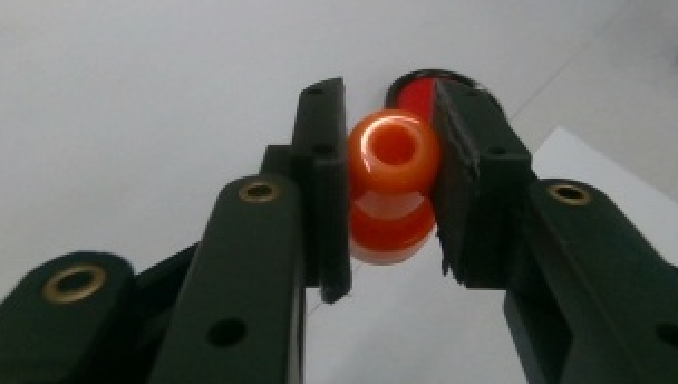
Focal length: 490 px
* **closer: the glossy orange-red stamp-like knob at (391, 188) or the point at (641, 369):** The point at (641, 369).
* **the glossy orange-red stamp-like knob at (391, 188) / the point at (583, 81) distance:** 27.1 centimeters.
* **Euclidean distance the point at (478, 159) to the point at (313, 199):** 2.9 centimeters.
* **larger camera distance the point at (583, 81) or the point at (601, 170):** The point at (583, 81).
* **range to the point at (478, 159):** 8.2 centimeters.
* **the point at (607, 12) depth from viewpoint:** 37.2 centimeters.
